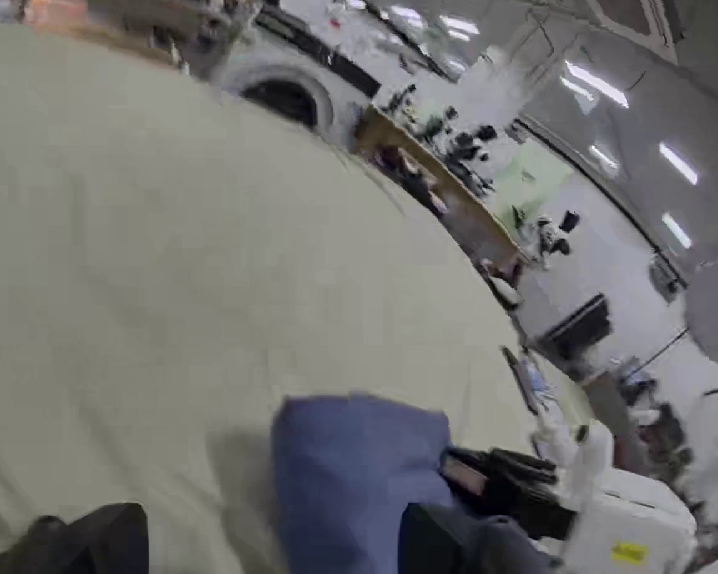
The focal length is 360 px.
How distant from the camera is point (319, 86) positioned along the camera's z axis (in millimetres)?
1263

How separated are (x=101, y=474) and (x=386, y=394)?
244 mm

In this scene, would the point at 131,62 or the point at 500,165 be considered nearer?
the point at 131,62

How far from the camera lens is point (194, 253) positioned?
24.6cm

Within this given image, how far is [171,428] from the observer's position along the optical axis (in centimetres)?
14.7

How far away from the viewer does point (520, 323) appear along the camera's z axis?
4.816 metres

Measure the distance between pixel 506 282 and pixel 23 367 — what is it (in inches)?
178.54

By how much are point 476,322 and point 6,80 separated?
85.3 centimetres

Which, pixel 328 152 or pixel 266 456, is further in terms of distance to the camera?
pixel 328 152

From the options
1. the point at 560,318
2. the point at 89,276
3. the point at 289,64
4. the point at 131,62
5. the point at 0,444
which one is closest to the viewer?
the point at 0,444

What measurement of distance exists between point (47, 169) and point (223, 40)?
46.75 inches

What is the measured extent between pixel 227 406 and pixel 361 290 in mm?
246

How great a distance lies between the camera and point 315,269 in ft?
1.188

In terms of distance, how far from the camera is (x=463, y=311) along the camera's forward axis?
689mm

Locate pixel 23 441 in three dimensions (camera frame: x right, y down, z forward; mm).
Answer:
(-132, 59, 87)

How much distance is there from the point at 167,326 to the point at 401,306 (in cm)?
32.5

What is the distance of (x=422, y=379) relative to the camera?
38.3 cm

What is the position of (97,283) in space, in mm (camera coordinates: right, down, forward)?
(-148, -7, 167)

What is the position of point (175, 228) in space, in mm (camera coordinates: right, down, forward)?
(-138, -50, 249)

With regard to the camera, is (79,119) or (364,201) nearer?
(79,119)

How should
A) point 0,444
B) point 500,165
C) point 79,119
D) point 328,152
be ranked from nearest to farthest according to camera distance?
point 0,444 → point 79,119 → point 328,152 → point 500,165

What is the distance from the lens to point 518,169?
5108 mm

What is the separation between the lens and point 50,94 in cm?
25.2
